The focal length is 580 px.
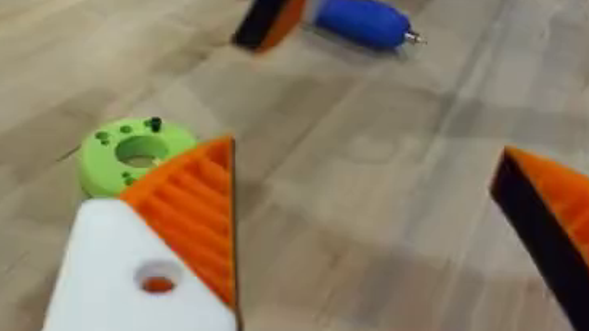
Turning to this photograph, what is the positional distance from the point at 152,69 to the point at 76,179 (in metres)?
0.168

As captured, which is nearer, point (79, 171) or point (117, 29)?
point (79, 171)

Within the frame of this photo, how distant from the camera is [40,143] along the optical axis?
431mm

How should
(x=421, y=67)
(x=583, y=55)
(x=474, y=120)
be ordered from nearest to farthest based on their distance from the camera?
1. (x=474, y=120)
2. (x=421, y=67)
3. (x=583, y=55)

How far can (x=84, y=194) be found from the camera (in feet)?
1.304

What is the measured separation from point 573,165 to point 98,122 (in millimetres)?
396

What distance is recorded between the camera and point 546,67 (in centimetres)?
65.7

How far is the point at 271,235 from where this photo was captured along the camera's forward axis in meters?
0.396

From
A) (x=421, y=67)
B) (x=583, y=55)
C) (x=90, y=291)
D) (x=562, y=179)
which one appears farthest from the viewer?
(x=583, y=55)

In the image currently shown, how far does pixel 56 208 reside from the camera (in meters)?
0.383

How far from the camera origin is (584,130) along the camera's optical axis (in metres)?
0.565

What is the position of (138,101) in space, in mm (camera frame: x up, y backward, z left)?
(56, -494, 136)

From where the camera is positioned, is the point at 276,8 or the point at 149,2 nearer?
the point at 276,8

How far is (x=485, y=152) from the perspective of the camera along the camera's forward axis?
512 mm

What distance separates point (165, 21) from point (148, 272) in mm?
508

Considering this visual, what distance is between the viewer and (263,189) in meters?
0.431

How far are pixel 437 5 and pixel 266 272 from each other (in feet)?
1.682

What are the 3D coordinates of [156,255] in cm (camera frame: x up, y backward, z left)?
(-2.5, -16.1, 3.9)

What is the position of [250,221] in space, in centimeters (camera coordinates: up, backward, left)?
(-3.9, -40.4, 3.1)

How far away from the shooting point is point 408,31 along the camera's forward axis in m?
0.657

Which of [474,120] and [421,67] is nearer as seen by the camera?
[474,120]

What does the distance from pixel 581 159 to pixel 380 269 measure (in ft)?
0.802

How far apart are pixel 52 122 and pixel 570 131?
1.499ft
